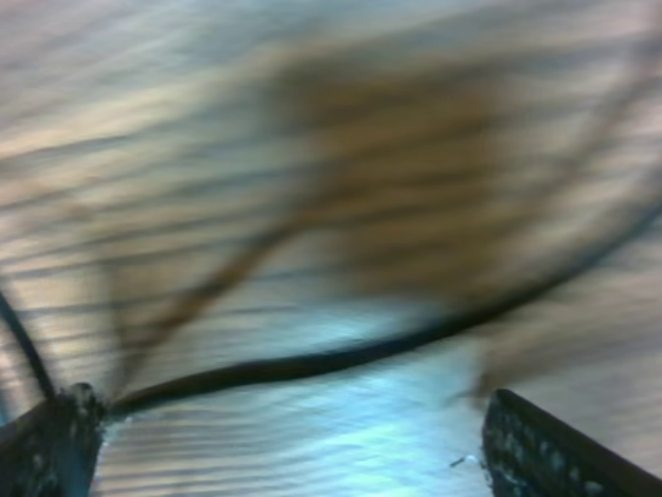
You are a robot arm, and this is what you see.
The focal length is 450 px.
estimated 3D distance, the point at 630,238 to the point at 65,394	114 millimeters
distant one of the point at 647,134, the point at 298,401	the point at 298,401
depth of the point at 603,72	82 millimeters
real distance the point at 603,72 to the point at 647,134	15 millimeters
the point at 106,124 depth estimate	88 millimeters
